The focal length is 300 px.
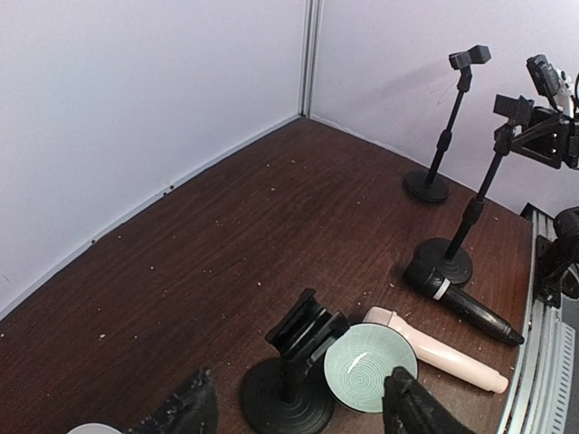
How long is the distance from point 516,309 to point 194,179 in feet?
2.234

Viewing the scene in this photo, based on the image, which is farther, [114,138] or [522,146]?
[114,138]

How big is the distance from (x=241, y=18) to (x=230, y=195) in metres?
0.391

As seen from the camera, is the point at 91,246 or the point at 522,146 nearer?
the point at 522,146

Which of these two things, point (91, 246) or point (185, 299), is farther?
point (91, 246)

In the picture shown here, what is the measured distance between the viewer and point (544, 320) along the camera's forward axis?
41.1 centimetres

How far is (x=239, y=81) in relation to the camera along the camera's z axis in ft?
2.113

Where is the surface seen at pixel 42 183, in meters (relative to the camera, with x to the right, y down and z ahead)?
(-0.413, -0.068, 0.373)

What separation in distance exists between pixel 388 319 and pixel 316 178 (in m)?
0.362

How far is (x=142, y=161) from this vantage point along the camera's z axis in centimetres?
53.5

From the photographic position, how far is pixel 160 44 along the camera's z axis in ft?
1.443

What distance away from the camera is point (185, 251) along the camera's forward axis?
19.05 inches

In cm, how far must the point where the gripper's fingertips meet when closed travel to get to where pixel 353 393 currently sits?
27.9

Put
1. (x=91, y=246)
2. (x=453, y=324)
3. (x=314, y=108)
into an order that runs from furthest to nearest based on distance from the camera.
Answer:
(x=314, y=108)
(x=91, y=246)
(x=453, y=324)

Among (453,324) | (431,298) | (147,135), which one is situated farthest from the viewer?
(147,135)

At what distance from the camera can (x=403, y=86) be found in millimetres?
692

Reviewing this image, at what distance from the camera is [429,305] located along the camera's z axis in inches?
17.15

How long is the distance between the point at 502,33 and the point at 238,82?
61.5cm

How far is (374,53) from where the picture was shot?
685 mm

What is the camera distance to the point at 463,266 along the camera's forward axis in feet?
1.560

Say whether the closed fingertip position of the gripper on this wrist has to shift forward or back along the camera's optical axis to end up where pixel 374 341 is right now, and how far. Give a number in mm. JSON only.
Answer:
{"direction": "forward", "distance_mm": 261}

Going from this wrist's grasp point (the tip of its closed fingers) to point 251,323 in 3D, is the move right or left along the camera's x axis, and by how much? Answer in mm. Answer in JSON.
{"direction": "left", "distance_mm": 64}

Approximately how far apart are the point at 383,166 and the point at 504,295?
1.306 ft

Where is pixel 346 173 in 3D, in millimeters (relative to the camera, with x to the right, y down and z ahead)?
(110, -118, 666)

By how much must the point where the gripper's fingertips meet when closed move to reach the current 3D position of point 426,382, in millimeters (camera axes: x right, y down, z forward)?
(172, 156, 255)

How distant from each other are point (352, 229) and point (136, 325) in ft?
1.289

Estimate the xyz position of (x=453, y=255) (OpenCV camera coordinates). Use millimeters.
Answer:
(265, 50, 470)
